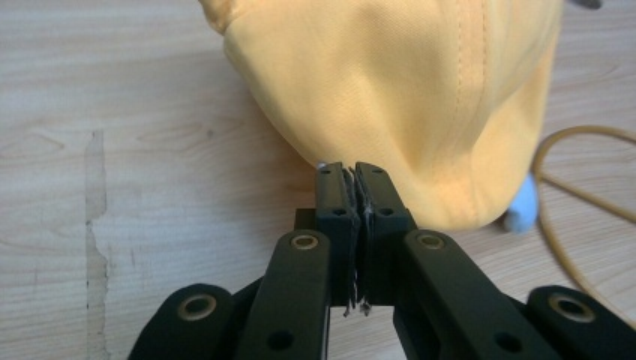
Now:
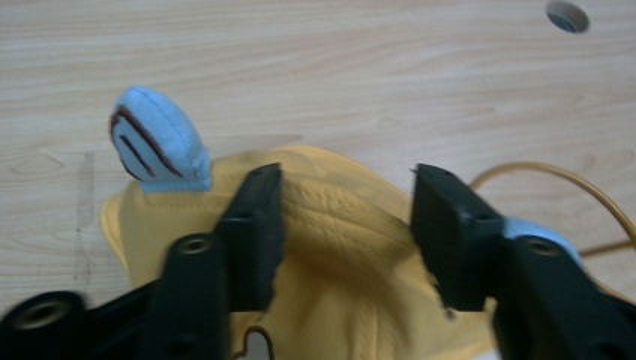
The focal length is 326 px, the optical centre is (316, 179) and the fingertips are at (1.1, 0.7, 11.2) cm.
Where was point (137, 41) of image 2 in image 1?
[146, 13]
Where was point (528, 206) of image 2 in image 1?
[600, 169]
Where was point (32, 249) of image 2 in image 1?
[26, 251]
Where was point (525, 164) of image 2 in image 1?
[586, 128]
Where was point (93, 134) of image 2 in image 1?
[101, 110]
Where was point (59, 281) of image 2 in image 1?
[65, 290]
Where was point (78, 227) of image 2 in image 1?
[88, 219]
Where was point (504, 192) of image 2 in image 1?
[572, 157]
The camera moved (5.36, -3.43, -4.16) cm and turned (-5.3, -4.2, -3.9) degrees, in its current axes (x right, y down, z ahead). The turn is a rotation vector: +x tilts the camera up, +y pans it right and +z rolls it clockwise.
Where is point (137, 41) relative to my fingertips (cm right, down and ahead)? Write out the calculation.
Same point in image 1: (146, 13)
Lens distortion: small
Without the rotation = (146, 13) rotated by (5.3, 4.2, 3.9) degrees = (180, -31)
Parallax in y = -31 - 41 = -72 px
Pixels from centre = -31 - 179 = -210 px
Depth = (focal length * move down - pixels from centre * move ahead) / parallax = (326 * (-3.43) - (-210) * (-4.16)) / (-72) = (-1118.18 - 873.6) / (-72) = -1991.78 / (-72) = 27.7 cm
Right of the camera: about -15.5 cm
Down from the camera: about -11.9 cm
Offset = (right, down, depth) - fingertips = (-15.5, -11.9, 27.7) - (1.1, 0.7, 11.2) = (-16.6, -12.6, 16.5) cm
Between the fingers? no
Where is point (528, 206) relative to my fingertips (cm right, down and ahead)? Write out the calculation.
Same point in image 1: (600, 169)
Lens distortion: small
Without the rotation = (600, 169) rotated by (5.3, 4.2, 3.9) degrees = (648, 159)
Parallax in x = 648 - 528 = 120 px
Pixels from centre = 648 - 316 = 332 px
Depth = (focal length * move right - pixels from centre * move ahead) / parallax = (326 * 5.36 - 332 * (-4.16)) / 120 = (1747.36 - (-1381.12)) / 120 = 3128.48 / 120 = 26.1 cm
Right of the camera: about 17.2 cm
Down from the camera: about 2.2 cm
Offset = (right, down, depth) - fingertips = (17.2, 2.2, 26.1) - (1.1, 0.7, 11.2) = (16.1, 1.5, 14.9) cm
Between the fingers? no
